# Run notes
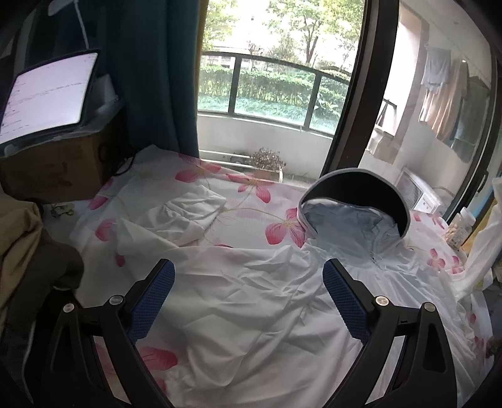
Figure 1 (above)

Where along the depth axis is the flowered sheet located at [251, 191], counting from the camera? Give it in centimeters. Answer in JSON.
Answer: {"answer_cm": 35.7}
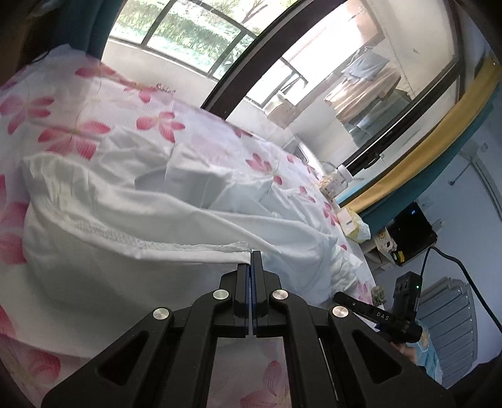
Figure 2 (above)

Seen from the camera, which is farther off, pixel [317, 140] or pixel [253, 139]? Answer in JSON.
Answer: {"answer": "pixel [317, 140]"}
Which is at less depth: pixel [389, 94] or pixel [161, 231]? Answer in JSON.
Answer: {"answer": "pixel [161, 231]"}
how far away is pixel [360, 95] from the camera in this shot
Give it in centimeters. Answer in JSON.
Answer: {"answer_cm": 113.0}
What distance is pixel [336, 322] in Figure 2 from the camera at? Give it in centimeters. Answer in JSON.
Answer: {"answer_cm": 6.0}
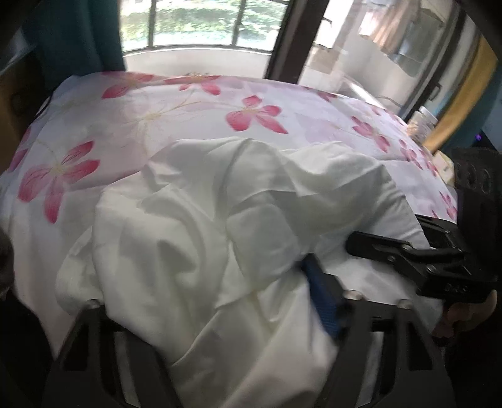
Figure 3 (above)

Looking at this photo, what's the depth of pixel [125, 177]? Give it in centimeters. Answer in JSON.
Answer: {"answer_cm": 13.9}
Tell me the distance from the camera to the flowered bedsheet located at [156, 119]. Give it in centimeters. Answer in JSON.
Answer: {"answer_cm": 19.5}
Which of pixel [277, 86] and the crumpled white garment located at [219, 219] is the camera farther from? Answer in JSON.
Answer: {"answer": "pixel [277, 86]"}
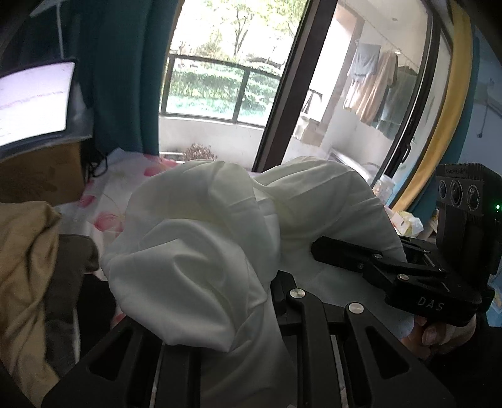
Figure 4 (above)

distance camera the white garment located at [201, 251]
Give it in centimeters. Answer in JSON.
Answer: {"answer_cm": 7.8}
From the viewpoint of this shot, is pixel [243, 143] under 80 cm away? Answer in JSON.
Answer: {"answer": false}
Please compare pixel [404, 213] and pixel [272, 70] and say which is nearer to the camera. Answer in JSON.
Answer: {"answer": "pixel [404, 213]"}
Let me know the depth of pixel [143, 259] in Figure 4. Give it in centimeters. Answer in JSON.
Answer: {"answer_cm": 6.7}
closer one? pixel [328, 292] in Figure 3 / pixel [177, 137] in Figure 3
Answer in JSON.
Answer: {"answer": "pixel [328, 292] in Figure 3"}
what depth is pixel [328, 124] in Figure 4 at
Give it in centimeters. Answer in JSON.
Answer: {"answer_cm": 210.5}
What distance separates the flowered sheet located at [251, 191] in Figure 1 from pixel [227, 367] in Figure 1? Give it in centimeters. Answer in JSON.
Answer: {"answer_cm": 28.7}
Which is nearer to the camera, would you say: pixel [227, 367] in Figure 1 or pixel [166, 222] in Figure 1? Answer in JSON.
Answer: {"answer": "pixel [227, 367] in Figure 1"}
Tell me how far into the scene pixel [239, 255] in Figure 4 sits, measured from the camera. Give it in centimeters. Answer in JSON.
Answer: {"answer_cm": 8.3}
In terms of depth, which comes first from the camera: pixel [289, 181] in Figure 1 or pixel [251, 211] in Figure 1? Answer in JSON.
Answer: {"answer": "pixel [251, 211] in Figure 1"}
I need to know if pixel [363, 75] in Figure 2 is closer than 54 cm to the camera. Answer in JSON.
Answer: {"answer": false}
